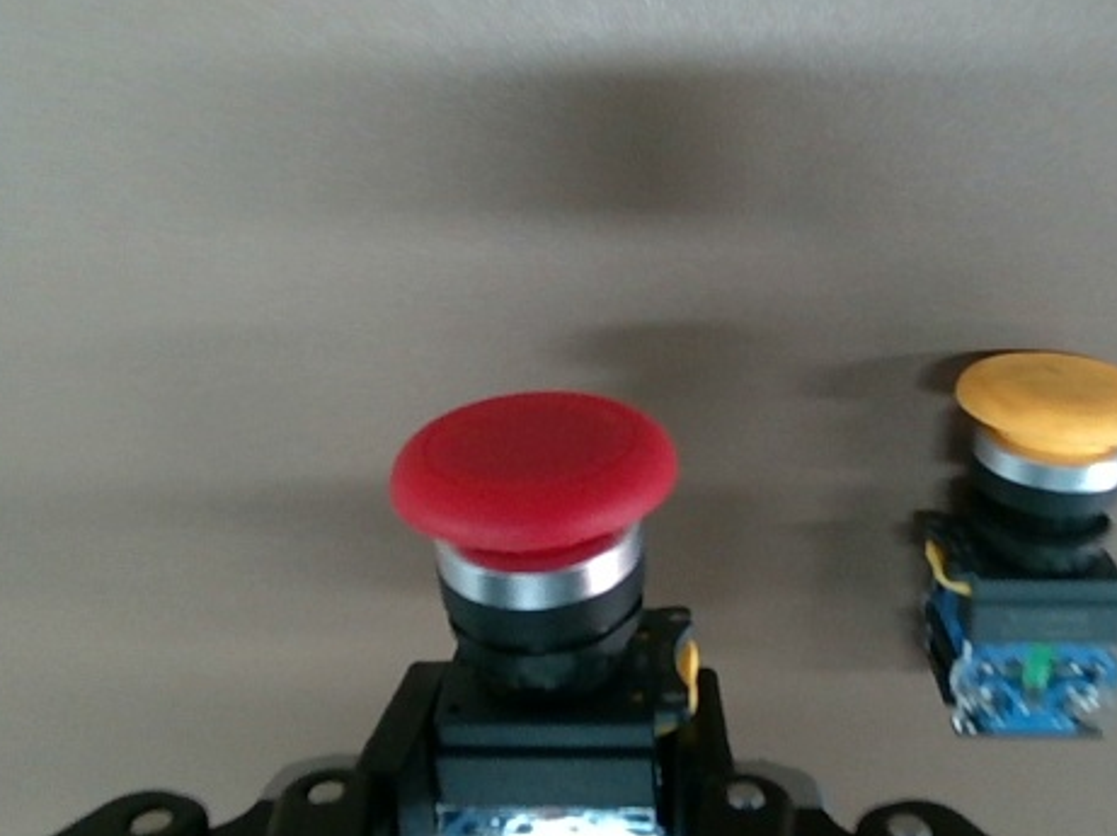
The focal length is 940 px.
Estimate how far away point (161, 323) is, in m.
0.214
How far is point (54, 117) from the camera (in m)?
0.200
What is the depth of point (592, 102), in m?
0.194
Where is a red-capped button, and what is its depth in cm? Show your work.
Pixel: (534, 473)
Edge pixels: (393, 473), (674, 473)
Span in pixels = 674 - 393 = 281 px
Physical span ~ 4.0 cm
Distance = focal length * physical span / span in pixels = 940 * 4.0 / 281 = 13.4 cm
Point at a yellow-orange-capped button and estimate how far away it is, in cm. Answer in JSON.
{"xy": [1055, 408], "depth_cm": 18.6}
